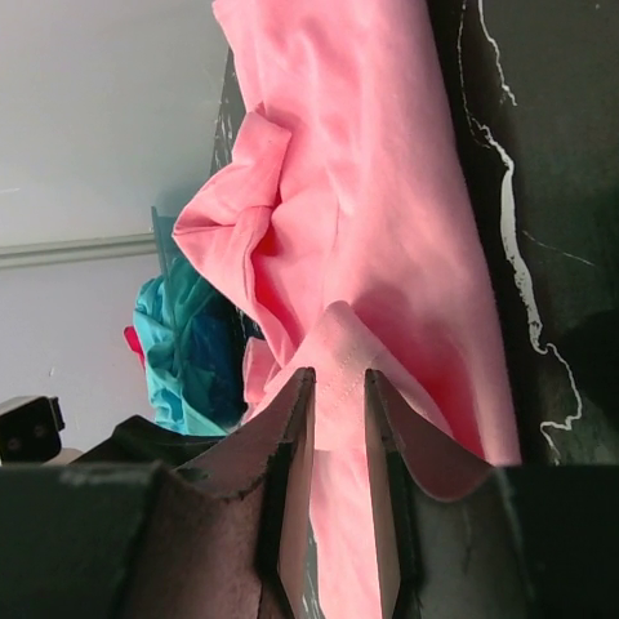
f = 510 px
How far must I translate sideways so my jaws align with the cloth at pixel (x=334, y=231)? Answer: 2 mm to the left or so.
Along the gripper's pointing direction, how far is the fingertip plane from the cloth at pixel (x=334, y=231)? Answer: Looks like 80 mm.
